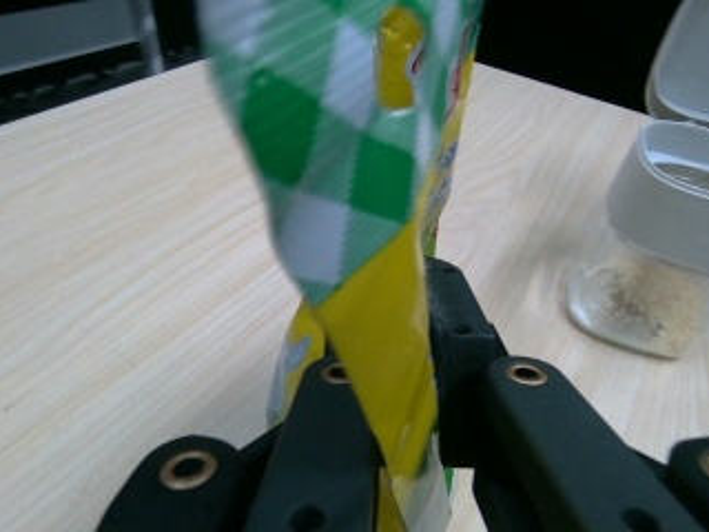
[request] Q: distance between the surface at [233, 426] and the surface at [306, 455] in centimetres? Reply in plain English.
[reply] roughly 17.7 centimetres
[request] Tell me how far it is between the surface at [120, 238] and the surface at [703, 222]. Report lengths in centimetres. Reply in plain English.
[reply] That's roughly 31.8 centimetres.
[request] how far away is the surface at [178, 145] from the camera in this shot
Report lengths in centimetres. Reply in plain English.
[reply] About 39.8 centimetres from the camera.
[request] What's the distance between the surface at [72, 275] and the surface at [273, 262] in centimetres? Reply in plain English.
[reply] I get 11.7 centimetres.
